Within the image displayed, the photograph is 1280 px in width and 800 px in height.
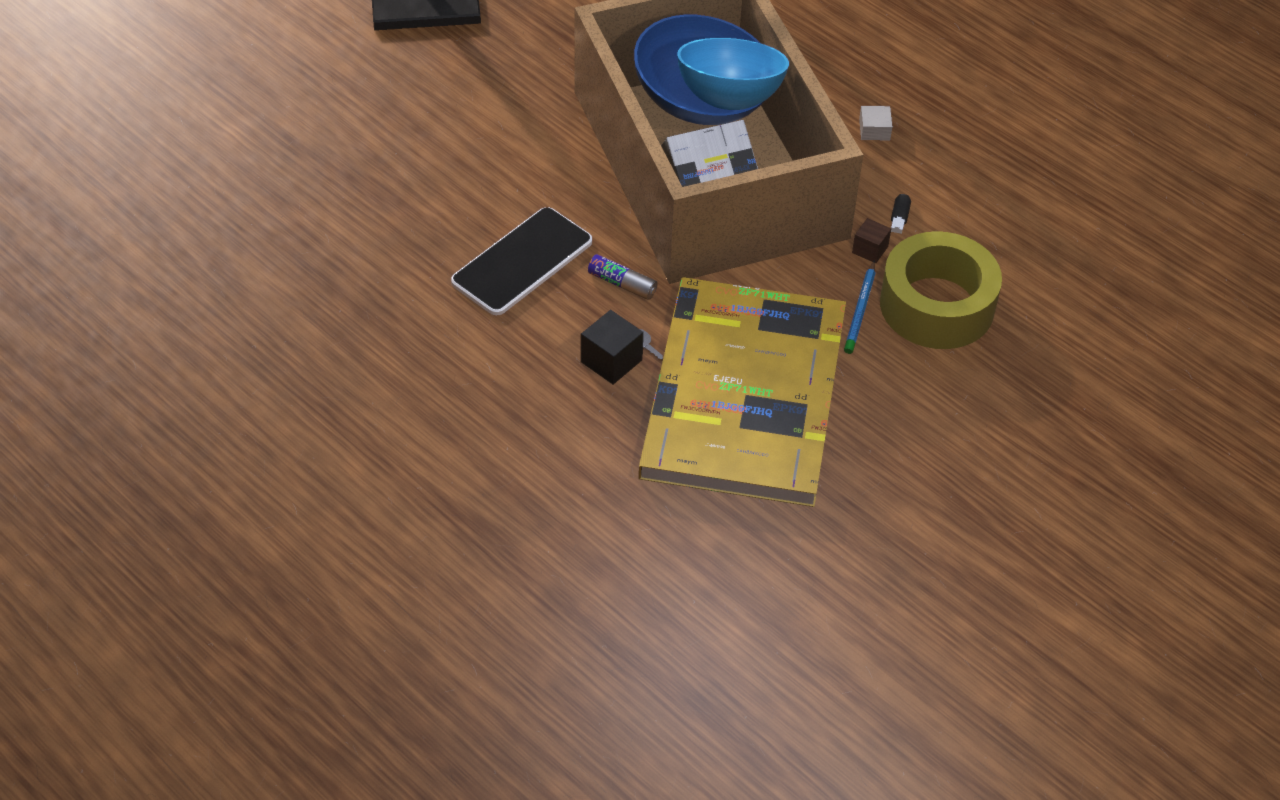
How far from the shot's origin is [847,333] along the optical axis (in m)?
2.025

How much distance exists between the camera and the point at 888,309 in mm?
2022

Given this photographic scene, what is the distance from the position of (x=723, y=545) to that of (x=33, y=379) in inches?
26.98

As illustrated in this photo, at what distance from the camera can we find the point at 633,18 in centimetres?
216.7

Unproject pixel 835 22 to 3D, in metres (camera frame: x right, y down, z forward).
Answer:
(0.223, -0.431, 2.324)

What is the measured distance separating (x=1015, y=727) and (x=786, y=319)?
1.572 feet

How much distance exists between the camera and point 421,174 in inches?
84.71

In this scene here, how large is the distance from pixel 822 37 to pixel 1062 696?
87.4 cm

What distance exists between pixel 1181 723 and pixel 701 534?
17.81 inches

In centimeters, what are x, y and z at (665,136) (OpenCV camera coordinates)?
(2.7, -28.4, 219.4)

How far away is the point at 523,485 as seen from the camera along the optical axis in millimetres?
1896

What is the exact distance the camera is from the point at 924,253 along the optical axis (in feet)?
6.704

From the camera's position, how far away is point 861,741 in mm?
1733

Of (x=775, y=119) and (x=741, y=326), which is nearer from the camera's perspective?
(x=741, y=326)

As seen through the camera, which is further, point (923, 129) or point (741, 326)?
point (923, 129)

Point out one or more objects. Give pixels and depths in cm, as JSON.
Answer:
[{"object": "block", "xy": [875, 122], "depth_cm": 219.2}, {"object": "bowl", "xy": [731, 71], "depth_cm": 213.1}]

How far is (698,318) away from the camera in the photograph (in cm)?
200.5

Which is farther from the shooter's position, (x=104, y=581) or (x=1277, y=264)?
(x=1277, y=264)
